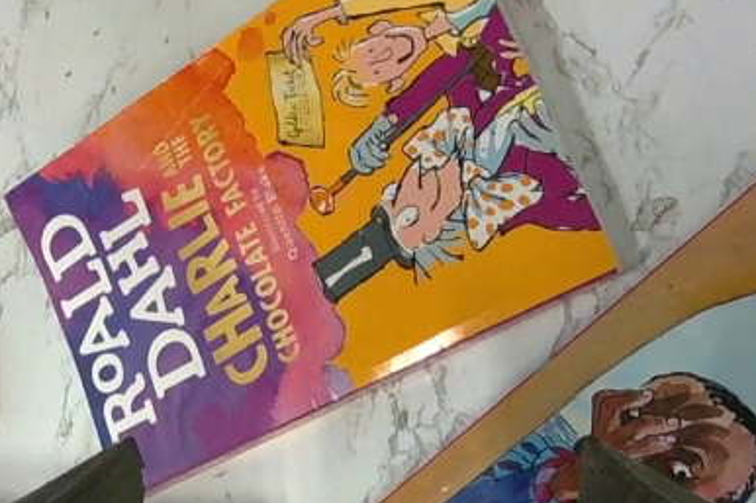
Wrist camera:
### Range to the book at pixel (343, 194)? Report lengths in cm. Leave out the unit.
23.9

### To get my fingers lined up with the book at pixel (343, 194), which way and how far do I move sideways? Report lengths in cm. Leave out the unit. Positive means right.
-0.5

